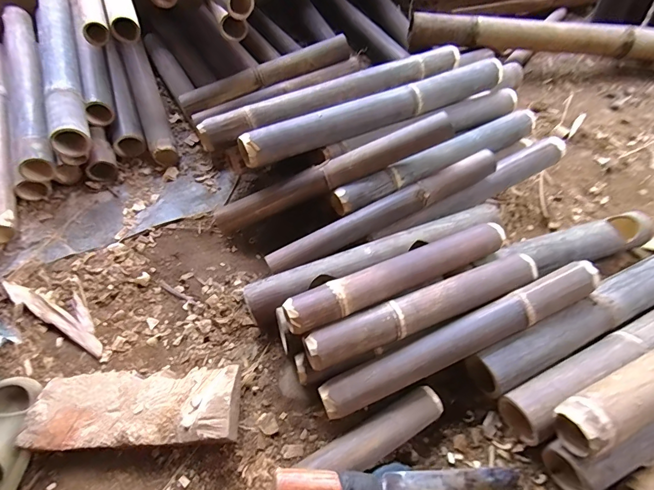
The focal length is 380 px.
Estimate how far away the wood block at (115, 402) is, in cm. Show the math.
Opposite edges: (26, 415), (240, 404)
Real size: about 32.0 cm
Size in the image = sqrt((240 - 26)^2 + (415 - 404)^2) = 214 px
Depth = focal length * real size / size in the image = 380 * 32.0 / 214 = 56.8 cm
